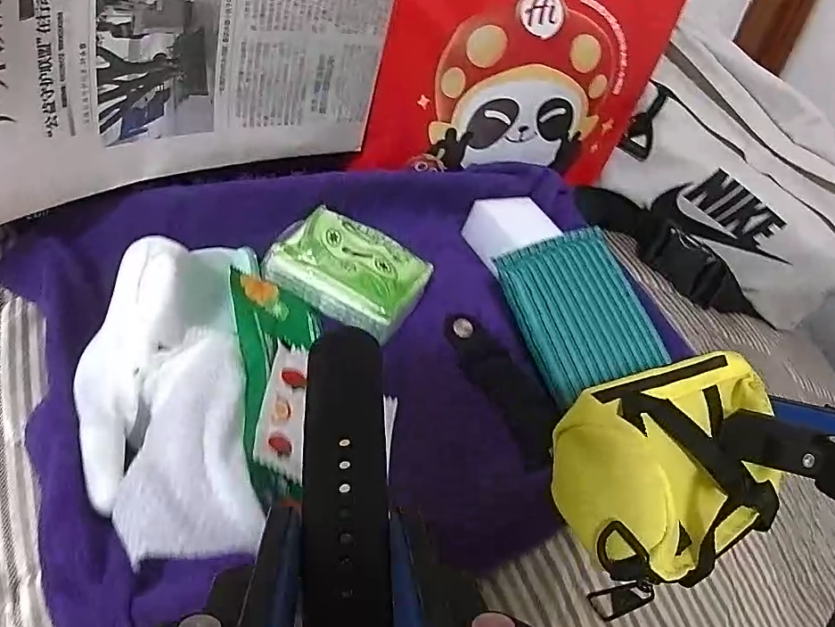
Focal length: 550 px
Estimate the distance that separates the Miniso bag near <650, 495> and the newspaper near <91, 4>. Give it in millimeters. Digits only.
293
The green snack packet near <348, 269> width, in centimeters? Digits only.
7.5
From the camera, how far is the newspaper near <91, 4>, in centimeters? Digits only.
18.2
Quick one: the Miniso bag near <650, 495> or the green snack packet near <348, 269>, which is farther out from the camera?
green snack packet
